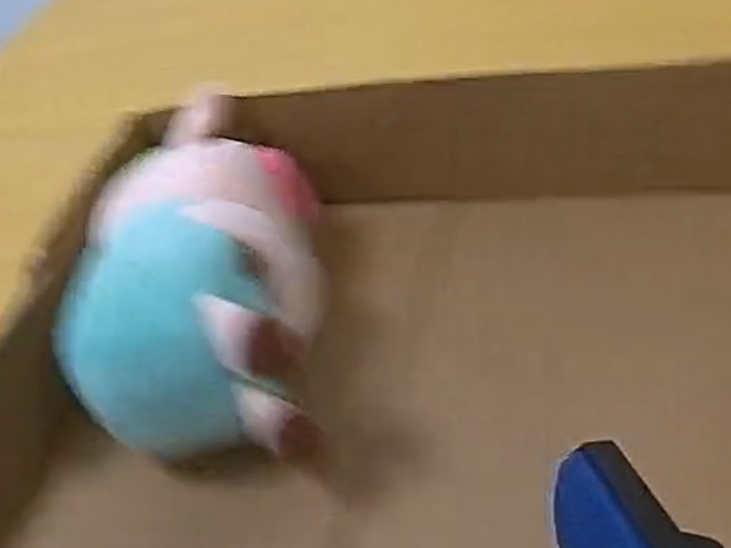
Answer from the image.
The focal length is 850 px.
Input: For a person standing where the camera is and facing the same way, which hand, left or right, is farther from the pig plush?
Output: Right
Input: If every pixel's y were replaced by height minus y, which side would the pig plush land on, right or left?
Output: Left
